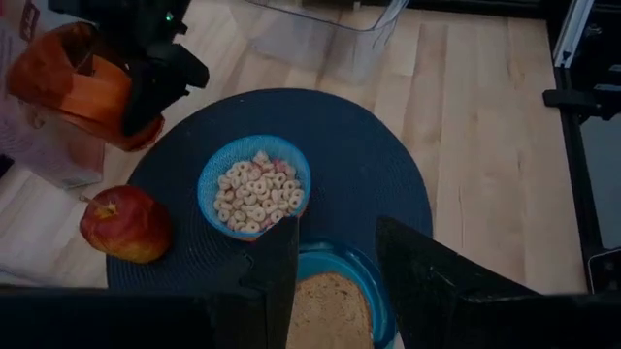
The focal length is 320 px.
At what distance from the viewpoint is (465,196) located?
37.0 cm

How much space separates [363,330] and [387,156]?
20.6 centimetres

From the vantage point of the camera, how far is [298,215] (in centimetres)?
32.1

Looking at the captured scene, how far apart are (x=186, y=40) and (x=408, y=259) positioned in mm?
595

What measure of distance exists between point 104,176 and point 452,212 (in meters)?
0.45

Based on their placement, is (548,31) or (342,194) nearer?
(342,194)

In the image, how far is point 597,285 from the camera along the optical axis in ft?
0.99

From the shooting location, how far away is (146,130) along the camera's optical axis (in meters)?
0.34

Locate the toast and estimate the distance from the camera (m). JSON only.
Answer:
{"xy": [330, 312], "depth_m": 0.307}

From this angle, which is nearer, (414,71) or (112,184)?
(112,184)

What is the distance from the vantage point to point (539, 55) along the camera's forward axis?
0.47m

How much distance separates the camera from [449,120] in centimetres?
42.5

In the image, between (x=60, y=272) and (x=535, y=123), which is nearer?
(x=60, y=272)

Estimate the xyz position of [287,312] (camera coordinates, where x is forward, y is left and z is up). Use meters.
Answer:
(0.088, 0.007, -0.038)

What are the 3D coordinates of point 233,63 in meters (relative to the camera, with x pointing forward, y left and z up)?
(0.513, 0.129, 0.187)

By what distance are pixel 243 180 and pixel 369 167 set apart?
0.510 feet

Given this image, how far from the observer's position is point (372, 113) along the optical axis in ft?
1.43

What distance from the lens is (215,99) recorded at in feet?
1.56
